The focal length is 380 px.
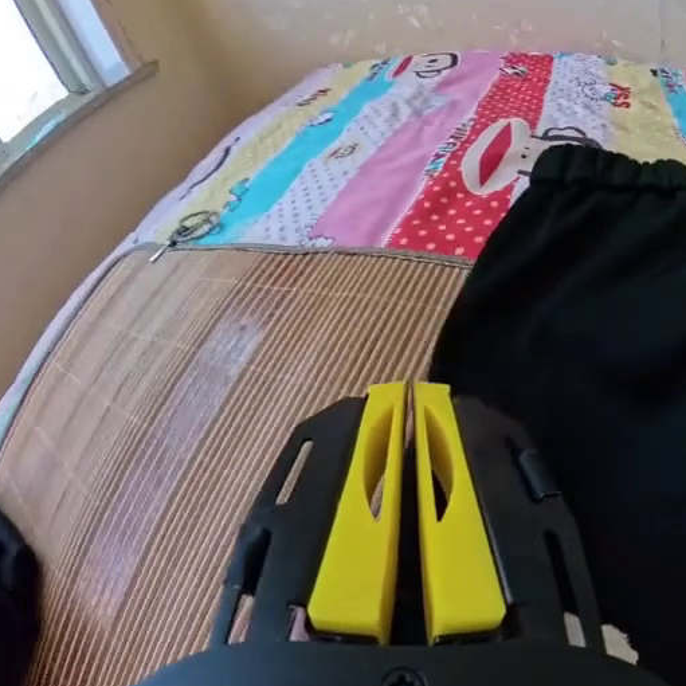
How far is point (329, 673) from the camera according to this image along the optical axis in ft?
0.133

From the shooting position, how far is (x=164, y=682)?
0.130ft

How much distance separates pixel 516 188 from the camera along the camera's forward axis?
0.348 meters

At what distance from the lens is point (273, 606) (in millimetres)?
56

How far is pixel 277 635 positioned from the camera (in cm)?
5.1

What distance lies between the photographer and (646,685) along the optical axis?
2.8cm

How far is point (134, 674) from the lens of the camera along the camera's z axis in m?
0.182

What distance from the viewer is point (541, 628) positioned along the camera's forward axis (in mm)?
45
